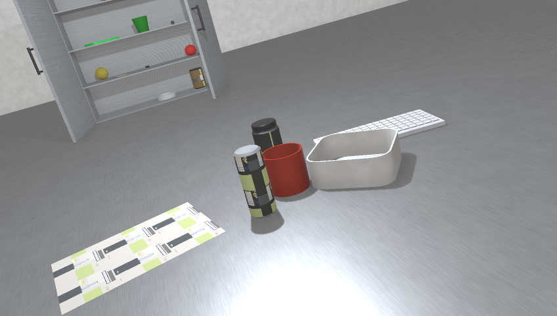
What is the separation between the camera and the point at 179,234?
0.849 m

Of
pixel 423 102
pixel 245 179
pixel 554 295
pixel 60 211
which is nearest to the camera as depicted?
pixel 554 295

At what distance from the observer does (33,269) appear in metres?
0.859

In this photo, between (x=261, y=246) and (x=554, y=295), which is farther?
(x=261, y=246)

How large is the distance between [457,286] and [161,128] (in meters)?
1.449

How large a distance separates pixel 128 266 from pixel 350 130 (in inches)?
25.03

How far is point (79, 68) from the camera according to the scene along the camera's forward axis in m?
2.320

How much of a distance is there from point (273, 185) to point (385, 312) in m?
0.415

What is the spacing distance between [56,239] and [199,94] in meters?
1.461

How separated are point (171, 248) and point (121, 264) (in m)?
0.095

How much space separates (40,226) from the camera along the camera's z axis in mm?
1069

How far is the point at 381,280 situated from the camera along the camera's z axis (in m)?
0.578

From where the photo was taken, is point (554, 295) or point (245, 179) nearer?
point (554, 295)

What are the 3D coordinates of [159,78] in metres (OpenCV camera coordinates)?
(-0.688, -0.461, 2.501)

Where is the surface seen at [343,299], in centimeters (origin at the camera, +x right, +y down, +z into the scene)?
(8.5, 18.3, 56.3)

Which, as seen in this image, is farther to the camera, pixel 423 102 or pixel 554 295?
pixel 423 102

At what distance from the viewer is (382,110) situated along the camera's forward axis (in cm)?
128.0

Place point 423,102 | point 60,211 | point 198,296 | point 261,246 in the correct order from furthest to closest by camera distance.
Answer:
point 423,102
point 60,211
point 261,246
point 198,296

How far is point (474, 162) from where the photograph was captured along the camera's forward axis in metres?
0.831

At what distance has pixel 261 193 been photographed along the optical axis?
0.807m

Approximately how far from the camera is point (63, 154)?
1768 millimetres

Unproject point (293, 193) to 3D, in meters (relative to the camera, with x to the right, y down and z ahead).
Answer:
(0.032, 0.073, 0.886)

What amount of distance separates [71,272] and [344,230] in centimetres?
51.2
